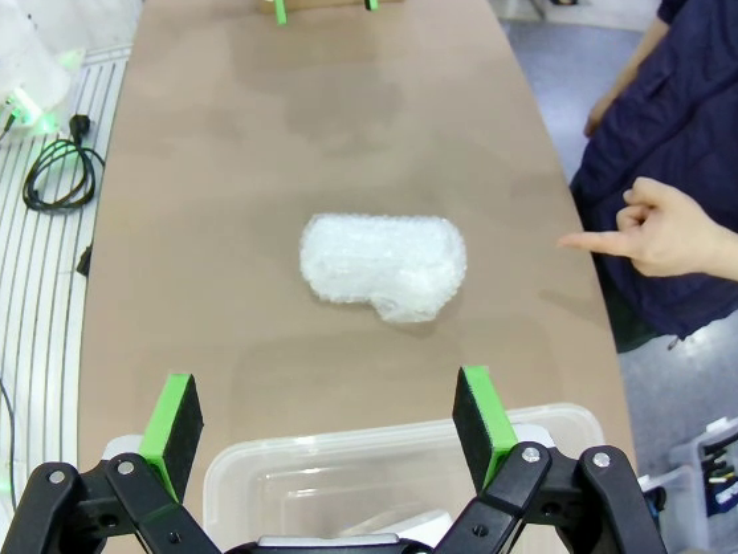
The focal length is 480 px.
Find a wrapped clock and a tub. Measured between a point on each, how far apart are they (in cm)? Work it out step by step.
Wrapped clock: at (382, 268), depth ≈ 43.7 cm
Tub: at (293, 483), depth ≈ 43.1 cm
Difference in the image plane ≈ 22.5 cm
Depth difference = 43.7 − 43.1 = 0.6 cm
Distance = √(difference in the image plane² + depth difference²) = √(22.5² + 0.6²) = 22.5 cm
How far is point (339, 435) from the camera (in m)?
0.357
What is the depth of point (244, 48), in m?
0.685
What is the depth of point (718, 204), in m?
0.420
